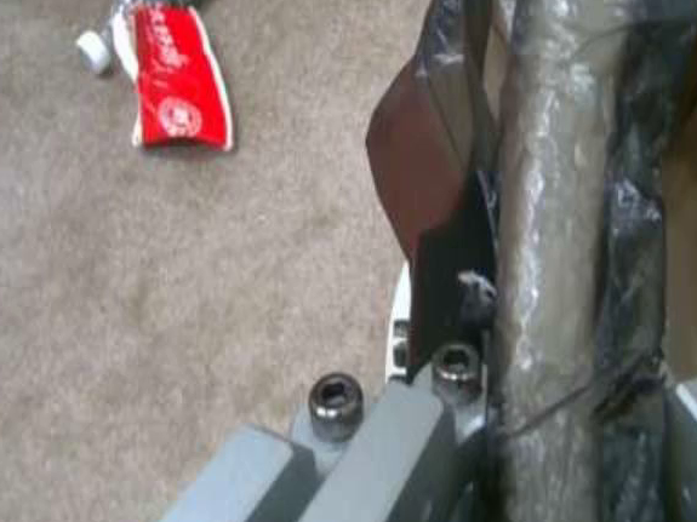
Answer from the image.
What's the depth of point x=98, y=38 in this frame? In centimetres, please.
The camera sees point x=98, y=38 at a depth of 62.3 centimetres.

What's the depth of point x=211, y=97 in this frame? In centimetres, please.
The camera sees point x=211, y=97 at a depth of 58.3 centimetres.

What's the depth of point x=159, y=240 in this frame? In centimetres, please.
The camera sees point x=159, y=240 at a depth of 53.5 centimetres.

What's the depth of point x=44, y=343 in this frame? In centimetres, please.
The camera sees point x=44, y=343 at a depth of 49.5 centimetres.

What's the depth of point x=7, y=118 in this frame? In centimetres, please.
The camera sees point x=7, y=118 at a depth of 61.9 centimetres.

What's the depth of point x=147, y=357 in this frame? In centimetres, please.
The camera sees point x=147, y=357 at a depth of 48.3 centimetres.

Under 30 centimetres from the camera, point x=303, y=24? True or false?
false

